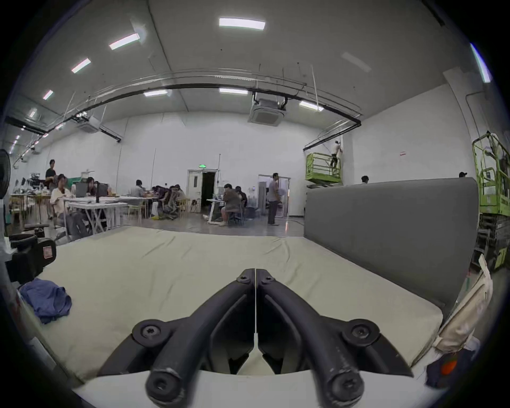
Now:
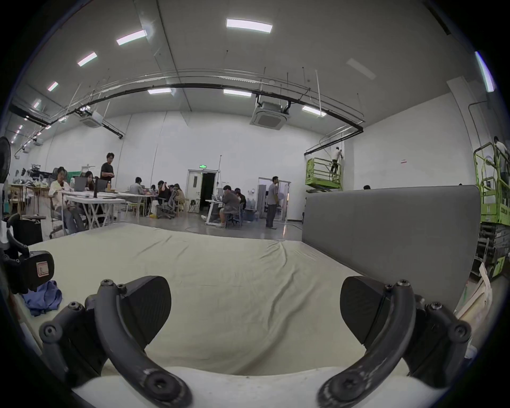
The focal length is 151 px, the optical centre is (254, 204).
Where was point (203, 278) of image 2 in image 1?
[209, 276]
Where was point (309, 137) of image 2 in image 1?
[308, 132]
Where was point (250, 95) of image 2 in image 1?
[246, 92]
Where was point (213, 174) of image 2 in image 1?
[213, 173]
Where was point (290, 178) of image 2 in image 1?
[290, 173]
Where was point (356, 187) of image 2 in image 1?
[356, 181]
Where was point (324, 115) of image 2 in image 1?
[322, 109]
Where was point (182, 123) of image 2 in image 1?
[179, 123]
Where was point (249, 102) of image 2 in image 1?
[246, 100]
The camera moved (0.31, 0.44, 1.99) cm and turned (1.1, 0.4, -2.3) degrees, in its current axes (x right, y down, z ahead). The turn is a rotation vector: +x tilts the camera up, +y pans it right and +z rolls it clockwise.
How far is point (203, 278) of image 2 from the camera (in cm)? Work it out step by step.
Match in image 1: (209, 276)
Lens distortion: too large to triangulate
Depth ≈ 60.5 cm
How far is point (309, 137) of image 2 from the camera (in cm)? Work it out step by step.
Match in image 1: (308, 132)
Lens distortion: too large to triangulate
Depth ≈ 783.9 cm
